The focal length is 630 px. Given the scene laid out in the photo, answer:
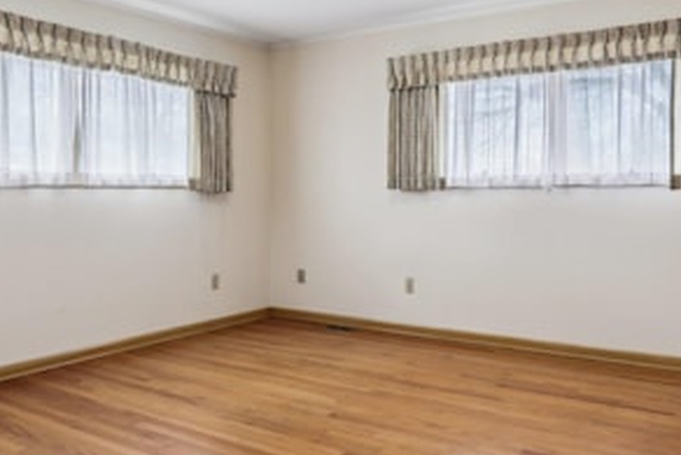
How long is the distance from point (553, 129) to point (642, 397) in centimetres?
179

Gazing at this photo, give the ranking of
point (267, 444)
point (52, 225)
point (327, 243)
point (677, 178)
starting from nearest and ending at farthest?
point (267, 444), point (677, 178), point (52, 225), point (327, 243)

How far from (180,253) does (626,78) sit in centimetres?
344

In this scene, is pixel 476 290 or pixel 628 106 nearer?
pixel 628 106

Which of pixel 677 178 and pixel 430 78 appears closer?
pixel 677 178

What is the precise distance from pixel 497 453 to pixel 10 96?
340 centimetres

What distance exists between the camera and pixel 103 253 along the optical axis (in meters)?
4.49

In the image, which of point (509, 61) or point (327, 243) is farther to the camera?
point (327, 243)

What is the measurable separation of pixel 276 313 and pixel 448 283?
1.76 meters

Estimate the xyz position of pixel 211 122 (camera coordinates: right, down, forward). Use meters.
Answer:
(-1.00, -0.85, 5.08)

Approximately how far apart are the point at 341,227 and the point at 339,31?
164cm

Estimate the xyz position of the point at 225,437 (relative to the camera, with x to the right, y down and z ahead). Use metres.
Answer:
(-0.49, 0.92, 2.94)

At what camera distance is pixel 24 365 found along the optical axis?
4.09 metres

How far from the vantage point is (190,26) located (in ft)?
16.3

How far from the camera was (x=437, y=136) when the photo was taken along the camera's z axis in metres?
4.63

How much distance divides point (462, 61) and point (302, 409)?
8.73 feet

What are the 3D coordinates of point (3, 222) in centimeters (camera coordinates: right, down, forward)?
(-197, -5, 397)

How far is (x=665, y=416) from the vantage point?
118 inches

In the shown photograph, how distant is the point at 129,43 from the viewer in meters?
4.49

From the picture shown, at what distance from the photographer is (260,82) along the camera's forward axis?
562cm

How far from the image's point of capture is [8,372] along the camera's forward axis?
4.01m

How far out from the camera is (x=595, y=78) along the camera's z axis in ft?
12.8

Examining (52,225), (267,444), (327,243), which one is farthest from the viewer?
(327,243)
